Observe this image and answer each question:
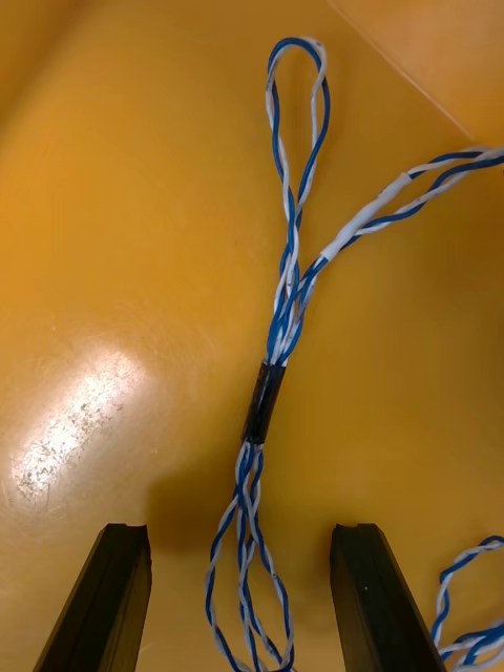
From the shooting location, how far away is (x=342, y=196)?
0.298ft

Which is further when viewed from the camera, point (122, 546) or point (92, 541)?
point (92, 541)

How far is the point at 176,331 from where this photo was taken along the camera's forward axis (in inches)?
3.98

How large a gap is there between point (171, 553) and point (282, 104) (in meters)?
0.11

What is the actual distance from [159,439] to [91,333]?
32 mm

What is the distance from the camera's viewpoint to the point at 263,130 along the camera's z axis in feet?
0.30

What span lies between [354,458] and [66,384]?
7.5 centimetres

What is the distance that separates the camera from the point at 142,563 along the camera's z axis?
9.3cm

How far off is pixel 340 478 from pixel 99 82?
0.11 m

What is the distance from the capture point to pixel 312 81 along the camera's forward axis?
0.09 meters

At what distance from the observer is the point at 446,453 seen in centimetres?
9.6

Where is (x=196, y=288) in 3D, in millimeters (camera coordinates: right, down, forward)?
(-11, -11, 99)

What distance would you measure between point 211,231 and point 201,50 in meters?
0.04

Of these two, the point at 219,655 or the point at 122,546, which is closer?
the point at 122,546

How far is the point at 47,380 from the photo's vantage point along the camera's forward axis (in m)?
0.11

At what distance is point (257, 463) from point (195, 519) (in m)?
0.02

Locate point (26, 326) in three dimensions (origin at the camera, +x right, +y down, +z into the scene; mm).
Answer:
(-56, -3, 107)

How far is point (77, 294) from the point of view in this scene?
10.3 centimetres

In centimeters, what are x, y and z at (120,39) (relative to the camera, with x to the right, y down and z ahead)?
(-2.8, -6.7, 9.3)

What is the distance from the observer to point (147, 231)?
0.323ft
